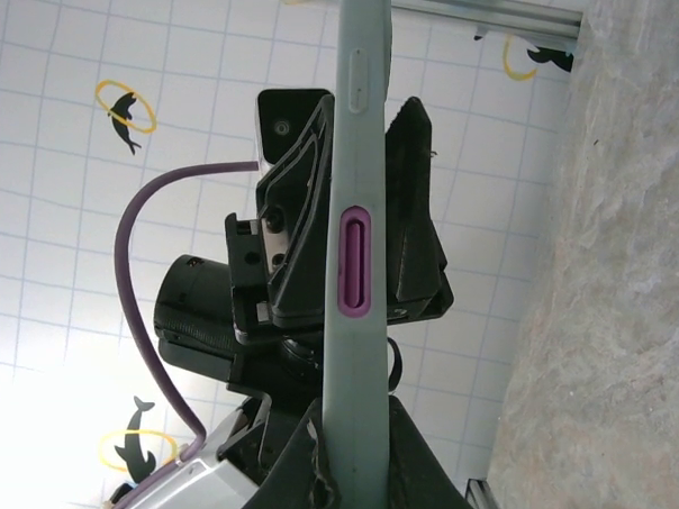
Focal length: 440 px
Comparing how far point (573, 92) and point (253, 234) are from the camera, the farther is point (573, 92).
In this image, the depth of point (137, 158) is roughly 71cm.
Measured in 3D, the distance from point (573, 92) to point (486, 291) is 31cm.
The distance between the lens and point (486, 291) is 70cm.
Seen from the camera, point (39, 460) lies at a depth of 75cm.
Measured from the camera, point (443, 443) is 71cm away.
